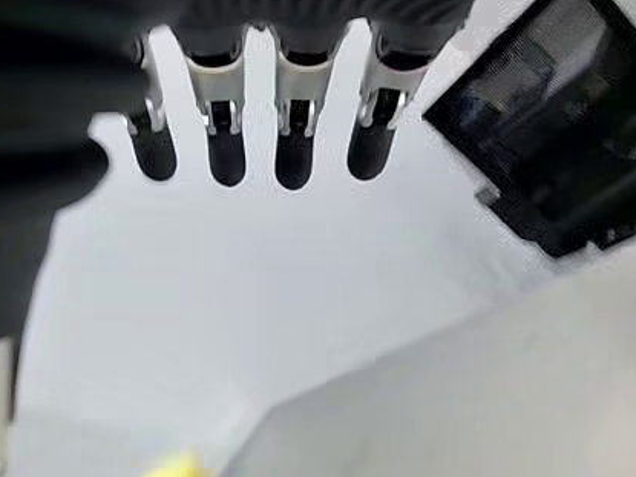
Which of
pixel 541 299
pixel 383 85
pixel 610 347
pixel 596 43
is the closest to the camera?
pixel 383 85

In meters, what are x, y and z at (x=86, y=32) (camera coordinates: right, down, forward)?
(-0.026, -0.023, 0.053)

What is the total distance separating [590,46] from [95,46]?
1.346m

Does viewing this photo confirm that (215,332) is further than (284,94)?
Yes

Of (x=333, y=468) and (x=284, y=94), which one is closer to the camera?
(x=284, y=94)

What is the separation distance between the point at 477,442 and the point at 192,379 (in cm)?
54.3

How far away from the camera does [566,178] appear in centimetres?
132.3

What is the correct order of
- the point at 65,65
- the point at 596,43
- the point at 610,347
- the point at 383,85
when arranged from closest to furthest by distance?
the point at 65,65 → the point at 383,85 → the point at 610,347 → the point at 596,43

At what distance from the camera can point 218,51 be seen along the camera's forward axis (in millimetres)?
134

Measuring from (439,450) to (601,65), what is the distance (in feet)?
3.575

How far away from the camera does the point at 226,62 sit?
143 millimetres

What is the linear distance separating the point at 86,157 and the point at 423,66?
0.339 ft

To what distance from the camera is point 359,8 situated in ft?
0.295

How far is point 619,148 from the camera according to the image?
4.133 feet

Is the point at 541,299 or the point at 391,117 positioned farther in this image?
the point at 541,299

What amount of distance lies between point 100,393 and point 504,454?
61.0 centimetres

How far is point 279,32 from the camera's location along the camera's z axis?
0.135 metres

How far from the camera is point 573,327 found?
42.4 cm

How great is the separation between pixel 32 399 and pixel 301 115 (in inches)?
28.51

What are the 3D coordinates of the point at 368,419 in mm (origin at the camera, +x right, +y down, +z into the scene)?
(57, 208, 554)

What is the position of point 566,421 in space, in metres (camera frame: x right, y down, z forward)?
(0.169, 0.126, 0.351)

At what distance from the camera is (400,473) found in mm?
432

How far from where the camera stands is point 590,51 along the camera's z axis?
118.8 cm
